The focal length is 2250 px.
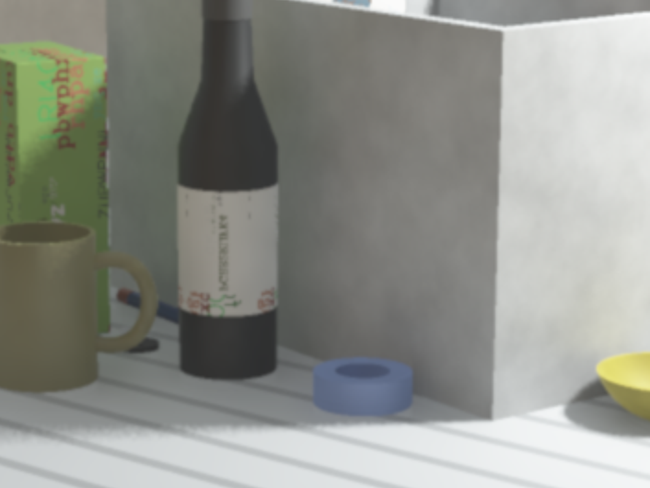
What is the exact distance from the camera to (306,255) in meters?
1.392

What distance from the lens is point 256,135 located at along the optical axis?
4.352 feet

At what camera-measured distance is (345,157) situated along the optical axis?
4.425 ft

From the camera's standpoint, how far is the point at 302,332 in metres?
1.405

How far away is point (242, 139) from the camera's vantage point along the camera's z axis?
132.1 centimetres

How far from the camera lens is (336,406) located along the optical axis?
1.282 metres

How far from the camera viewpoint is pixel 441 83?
4.170 ft

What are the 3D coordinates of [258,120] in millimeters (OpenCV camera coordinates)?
(-39, -73, 1330)

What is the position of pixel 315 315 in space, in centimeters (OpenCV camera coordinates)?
(-0.6, 4.4, 139.2)

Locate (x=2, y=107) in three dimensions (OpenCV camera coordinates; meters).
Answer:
(-0.203, -0.086, 1.413)

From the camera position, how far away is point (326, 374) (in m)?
1.294

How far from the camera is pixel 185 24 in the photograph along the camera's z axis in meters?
1.465
